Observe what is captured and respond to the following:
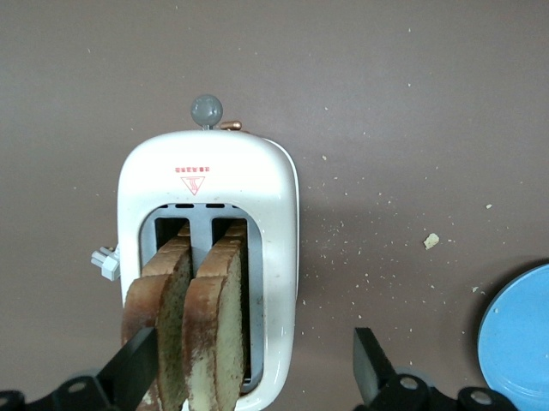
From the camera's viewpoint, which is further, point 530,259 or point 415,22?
point 530,259

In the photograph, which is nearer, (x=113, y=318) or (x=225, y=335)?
(x=225, y=335)

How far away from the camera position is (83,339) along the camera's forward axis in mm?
433

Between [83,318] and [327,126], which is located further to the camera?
[83,318]

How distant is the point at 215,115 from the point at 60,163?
26.5 cm

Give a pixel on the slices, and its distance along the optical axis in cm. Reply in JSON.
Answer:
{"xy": [214, 339], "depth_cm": 18.4}

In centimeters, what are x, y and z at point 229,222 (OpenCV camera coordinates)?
(-3.6, 1.0, 25.2)

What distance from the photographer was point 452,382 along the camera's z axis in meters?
0.41

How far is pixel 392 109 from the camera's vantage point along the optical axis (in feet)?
1.21

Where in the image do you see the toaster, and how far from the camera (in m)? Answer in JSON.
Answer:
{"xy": [274, 215], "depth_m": 0.230}

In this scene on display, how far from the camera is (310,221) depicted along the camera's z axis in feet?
1.29

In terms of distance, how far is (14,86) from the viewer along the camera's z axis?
38.7 centimetres

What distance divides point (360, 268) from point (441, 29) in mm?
278

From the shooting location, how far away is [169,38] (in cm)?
36.9

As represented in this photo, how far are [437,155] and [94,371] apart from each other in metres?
0.51

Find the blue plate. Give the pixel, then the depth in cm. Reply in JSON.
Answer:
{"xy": [519, 342], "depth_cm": 39.4}

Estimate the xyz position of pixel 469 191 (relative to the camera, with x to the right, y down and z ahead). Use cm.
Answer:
(21.9, -2.0, 37.6)

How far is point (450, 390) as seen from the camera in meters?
0.41

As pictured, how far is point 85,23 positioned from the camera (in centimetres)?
37.2

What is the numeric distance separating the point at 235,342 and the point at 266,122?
24.4 cm
